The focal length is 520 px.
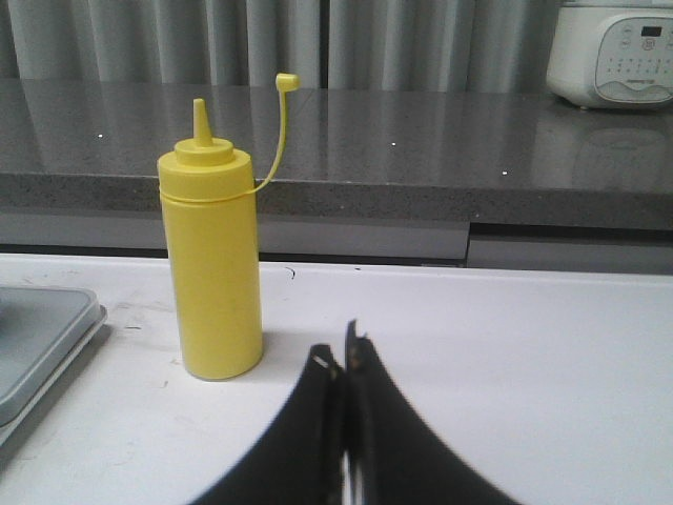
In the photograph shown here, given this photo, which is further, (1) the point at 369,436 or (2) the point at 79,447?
(2) the point at 79,447

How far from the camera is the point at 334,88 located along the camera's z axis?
106.2 cm

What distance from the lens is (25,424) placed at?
0.34 meters

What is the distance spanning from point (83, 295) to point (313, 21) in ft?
2.62

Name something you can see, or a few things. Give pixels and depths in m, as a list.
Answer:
- white rice cooker (615,53): 0.766 m

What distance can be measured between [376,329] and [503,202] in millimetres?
184

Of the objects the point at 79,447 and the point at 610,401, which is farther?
the point at 610,401

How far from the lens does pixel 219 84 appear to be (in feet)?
3.53

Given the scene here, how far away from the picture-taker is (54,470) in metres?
0.31

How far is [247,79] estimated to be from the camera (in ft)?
3.70

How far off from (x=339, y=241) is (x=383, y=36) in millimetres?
651

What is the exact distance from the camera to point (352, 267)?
55.7cm

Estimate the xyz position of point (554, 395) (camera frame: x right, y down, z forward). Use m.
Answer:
(0.163, 0.114, 0.383)

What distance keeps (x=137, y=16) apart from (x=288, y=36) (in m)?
0.32

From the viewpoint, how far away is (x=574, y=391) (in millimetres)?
386

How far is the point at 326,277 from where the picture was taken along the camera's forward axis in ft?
1.76

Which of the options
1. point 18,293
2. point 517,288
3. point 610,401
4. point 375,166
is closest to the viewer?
point 610,401

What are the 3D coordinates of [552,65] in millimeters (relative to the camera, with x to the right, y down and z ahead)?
(369, -293, 878)
